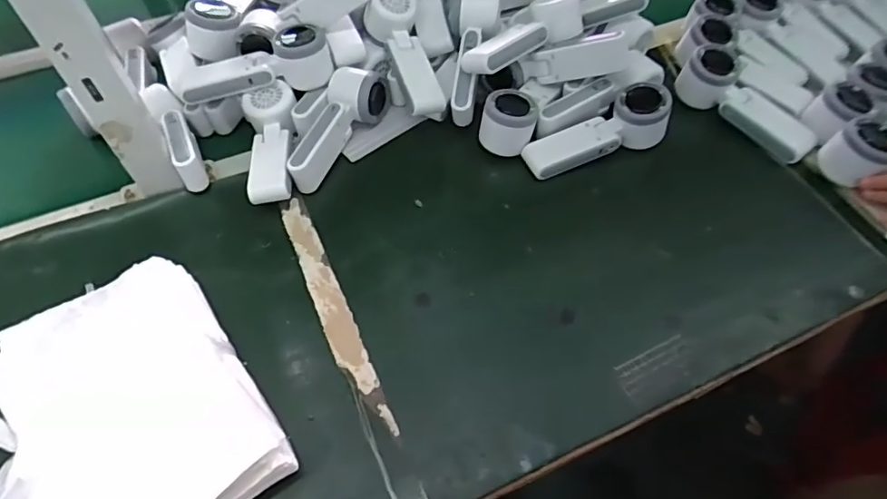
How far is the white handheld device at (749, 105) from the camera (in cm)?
62.5
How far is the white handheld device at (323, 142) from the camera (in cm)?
58.1
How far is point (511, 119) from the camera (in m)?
0.572
